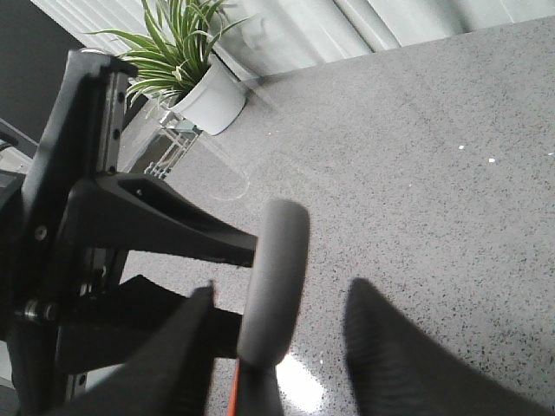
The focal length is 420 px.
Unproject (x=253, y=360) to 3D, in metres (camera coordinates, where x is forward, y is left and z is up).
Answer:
(0.094, 0.006, -0.036)

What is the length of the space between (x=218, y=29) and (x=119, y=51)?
0.498 meters

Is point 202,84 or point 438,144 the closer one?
point 438,144

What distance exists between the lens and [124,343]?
0.546ft

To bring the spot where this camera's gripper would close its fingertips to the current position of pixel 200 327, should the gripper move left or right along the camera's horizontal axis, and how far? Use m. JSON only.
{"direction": "left", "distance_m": 0.018}

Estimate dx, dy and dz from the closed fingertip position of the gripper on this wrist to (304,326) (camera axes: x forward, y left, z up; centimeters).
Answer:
(34.7, -2.5, -10.7)

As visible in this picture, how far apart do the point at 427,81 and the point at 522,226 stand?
302 mm

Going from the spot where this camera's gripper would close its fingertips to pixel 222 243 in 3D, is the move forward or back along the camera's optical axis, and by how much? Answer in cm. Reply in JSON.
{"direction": "forward", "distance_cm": 4.1}

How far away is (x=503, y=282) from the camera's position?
343 mm

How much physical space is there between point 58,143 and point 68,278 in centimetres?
5.2

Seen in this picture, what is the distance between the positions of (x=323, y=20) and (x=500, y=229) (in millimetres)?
568

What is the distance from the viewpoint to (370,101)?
671 mm

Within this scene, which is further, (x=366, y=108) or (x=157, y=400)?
(x=366, y=108)

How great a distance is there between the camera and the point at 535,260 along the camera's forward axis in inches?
13.20

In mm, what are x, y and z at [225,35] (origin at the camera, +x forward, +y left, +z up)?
(1072, 140, 412)

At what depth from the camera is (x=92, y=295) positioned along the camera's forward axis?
0.174 meters

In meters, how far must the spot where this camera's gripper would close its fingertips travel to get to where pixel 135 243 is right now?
0.072

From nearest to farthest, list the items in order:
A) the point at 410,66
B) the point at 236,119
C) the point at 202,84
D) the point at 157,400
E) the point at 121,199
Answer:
the point at 157,400 < the point at 121,199 < the point at 410,66 < the point at 202,84 < the point at 236,119

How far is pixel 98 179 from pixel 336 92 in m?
0.667

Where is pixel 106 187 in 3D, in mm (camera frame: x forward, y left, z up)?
(161, 66, 4)

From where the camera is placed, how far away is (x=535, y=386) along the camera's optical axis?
0.283m

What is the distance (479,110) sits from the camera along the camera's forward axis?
48.7 centimetres

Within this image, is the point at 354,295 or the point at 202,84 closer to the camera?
the point at 354,295

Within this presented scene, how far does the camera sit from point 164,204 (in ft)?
0.602

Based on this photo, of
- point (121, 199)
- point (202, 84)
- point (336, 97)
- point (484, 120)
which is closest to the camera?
point (121, 199)

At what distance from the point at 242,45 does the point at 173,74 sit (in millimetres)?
192

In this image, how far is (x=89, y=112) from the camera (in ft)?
0.536
